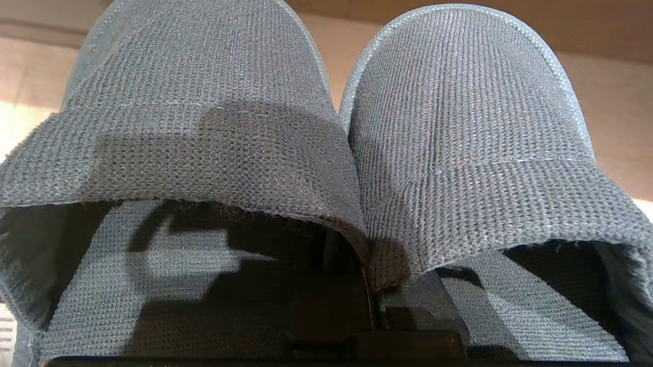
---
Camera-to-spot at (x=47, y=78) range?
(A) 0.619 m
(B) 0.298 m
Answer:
(A)
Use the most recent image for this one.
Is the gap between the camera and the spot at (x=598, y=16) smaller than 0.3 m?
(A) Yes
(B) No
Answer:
(B)
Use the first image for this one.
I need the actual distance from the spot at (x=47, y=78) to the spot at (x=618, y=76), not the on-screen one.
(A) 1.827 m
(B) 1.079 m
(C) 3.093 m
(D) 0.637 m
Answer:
(B)
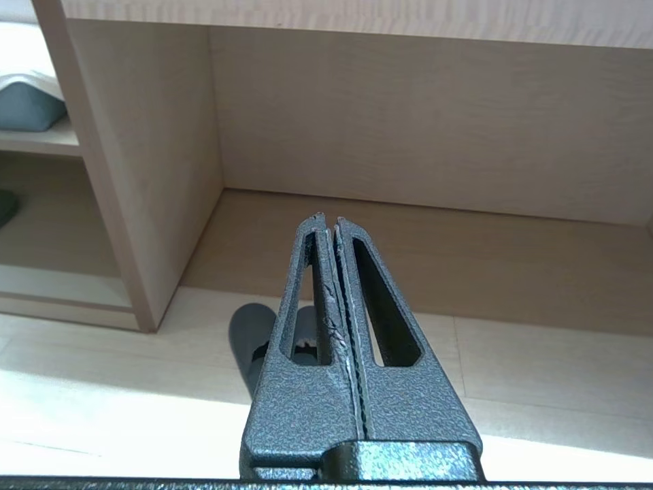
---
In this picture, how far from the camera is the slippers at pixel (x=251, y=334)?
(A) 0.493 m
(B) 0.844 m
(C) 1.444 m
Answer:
(B)
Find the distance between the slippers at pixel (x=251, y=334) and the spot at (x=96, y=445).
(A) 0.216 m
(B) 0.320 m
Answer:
(B)
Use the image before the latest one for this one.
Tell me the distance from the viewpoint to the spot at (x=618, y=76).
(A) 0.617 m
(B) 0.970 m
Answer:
(A)
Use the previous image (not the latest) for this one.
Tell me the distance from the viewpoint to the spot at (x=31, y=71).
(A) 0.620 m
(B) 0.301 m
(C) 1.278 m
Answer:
(A)
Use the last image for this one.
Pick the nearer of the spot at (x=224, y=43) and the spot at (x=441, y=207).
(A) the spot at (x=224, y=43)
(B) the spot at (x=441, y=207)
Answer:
(A)
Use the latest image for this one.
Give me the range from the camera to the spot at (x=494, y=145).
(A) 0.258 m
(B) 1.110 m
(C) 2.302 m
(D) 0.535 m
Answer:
(B)
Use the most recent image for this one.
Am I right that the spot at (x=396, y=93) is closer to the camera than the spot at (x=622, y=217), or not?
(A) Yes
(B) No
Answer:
(A)
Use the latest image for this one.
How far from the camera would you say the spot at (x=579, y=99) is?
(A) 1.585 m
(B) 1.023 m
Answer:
(B)
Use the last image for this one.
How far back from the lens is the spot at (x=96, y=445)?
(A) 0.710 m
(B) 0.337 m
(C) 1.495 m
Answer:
(A)
